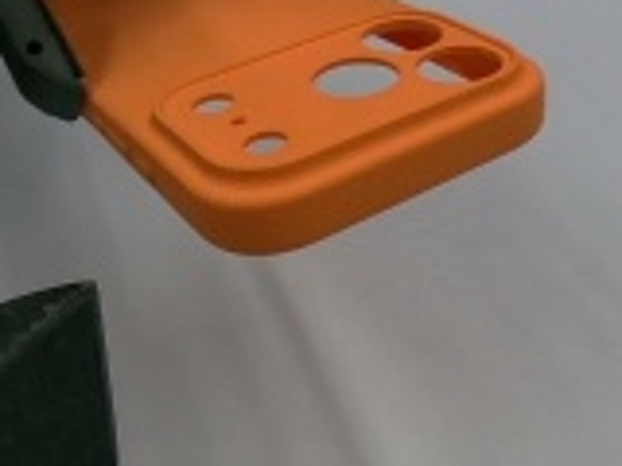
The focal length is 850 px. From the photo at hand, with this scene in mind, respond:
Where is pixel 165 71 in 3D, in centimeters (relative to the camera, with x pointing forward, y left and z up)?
(18.2, 2.9, 3.3)

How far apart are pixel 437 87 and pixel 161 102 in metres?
0.052

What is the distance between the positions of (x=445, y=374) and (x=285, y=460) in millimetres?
57

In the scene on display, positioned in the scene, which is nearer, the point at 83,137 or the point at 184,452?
the point at 184,452

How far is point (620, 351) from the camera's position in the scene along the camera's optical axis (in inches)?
10.54

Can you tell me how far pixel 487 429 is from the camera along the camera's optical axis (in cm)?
24.6

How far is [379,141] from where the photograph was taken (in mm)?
147

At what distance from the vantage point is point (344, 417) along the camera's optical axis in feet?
0.825

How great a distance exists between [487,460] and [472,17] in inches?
11.13

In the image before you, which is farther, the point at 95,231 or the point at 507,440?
the point at 95,231

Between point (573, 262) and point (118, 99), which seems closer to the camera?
point (118, 99)

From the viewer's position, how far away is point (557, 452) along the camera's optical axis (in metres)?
0.239

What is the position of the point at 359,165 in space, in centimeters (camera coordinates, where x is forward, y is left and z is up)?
(14.3, -0.9, 1.1)

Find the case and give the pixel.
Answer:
(297,110)

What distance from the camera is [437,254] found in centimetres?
30.6

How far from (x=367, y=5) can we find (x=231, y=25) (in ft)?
0.102

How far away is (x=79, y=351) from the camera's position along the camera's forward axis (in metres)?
0.089

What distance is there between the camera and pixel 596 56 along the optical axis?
0.420 meters
